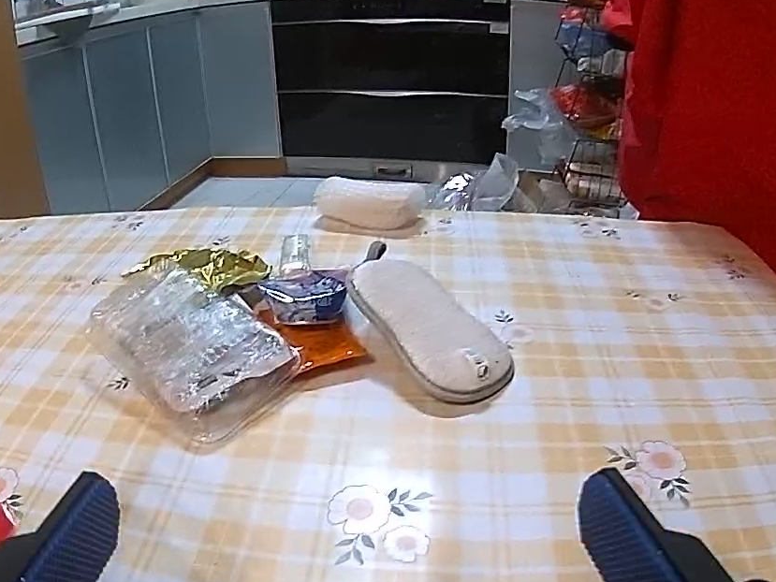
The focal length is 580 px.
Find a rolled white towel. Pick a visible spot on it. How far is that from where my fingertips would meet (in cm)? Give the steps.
Where the fingertips would meet: pixel (356, 476), depth ~ 12.9 cm
Rolled white towel: pixel (370, 205), depth ~ 68.0 cm
Ahead = object depth - fingertip depth = 68.0 - 12.9 = 55.1 cm
Right of the fingertips ~ 2.1 cm
Down from the fingertips ~ -17.0 cm
Distance = sqrt(ahead**2 + right**2 + down**2) = sqrt(55.1**2 + 2.1**2 + (-17.0)**2) = 57.7 cm
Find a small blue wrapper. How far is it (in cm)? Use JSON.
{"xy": [304, 294], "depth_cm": 47.7}
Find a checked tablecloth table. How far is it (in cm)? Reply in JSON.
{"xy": [537, 466], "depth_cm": 36.4}
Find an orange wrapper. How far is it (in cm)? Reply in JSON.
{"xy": [322, 349], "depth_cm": 47.0}
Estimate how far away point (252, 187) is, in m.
2.27
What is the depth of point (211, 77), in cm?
218.1
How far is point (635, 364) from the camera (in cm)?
45.0
